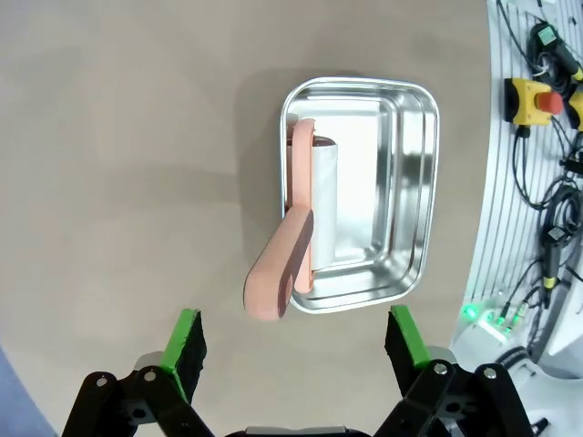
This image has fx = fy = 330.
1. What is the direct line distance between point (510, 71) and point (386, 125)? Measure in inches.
15.4
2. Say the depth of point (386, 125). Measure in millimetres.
286
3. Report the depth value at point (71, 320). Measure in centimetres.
28.3
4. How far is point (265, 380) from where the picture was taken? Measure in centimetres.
35.9
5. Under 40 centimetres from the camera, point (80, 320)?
Yes
